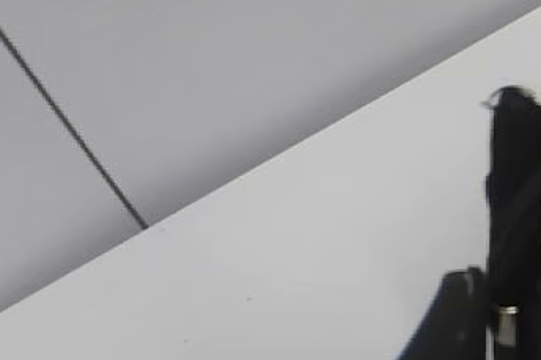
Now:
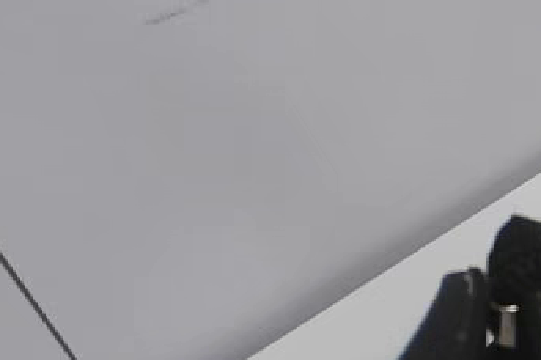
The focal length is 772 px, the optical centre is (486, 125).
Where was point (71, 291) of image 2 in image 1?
[70, 62]
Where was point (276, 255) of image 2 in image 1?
[304, 43]
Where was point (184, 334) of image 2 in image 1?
[204, 124]
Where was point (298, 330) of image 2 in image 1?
[330, 128]
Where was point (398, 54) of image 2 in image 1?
out of view
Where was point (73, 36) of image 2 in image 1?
out of view
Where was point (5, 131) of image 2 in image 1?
out of view
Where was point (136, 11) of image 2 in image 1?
out of view
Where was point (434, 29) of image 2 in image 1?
out of view
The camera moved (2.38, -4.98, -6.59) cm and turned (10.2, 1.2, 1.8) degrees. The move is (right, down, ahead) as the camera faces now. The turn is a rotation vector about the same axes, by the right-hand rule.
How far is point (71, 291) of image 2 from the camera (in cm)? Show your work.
In image 1: (70, 62)
Lens distortion: too large to triangulate
Estimated depth ≈ 43.7 cm
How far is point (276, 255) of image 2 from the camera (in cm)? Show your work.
In image 1: (304, 43)
Lens distortion: small
Without the rotation = (304, 43) rotated by (-10.2, -1.2, -1.8) degrees = (287, 187)
Parallax in y = 187 − 255 = -68 px
Pixels from centre = 187 − 125 = 62 px
Depth = (focal length × move down − pixels from centre × move ahead) / parallax = (772 × (-4.98) − 62 × (-6.59)) / (-68) = (-3844.56 − (-408.58)) / (-68) = -3435.98 / (-68) = 50.5 cm
